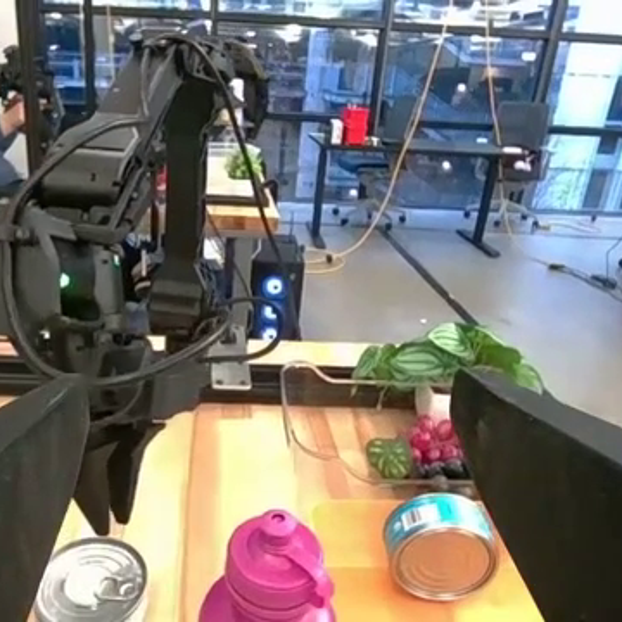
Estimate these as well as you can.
[INFO] claw tip to the magenta bottle at 273,588 distance (inches): 7.0
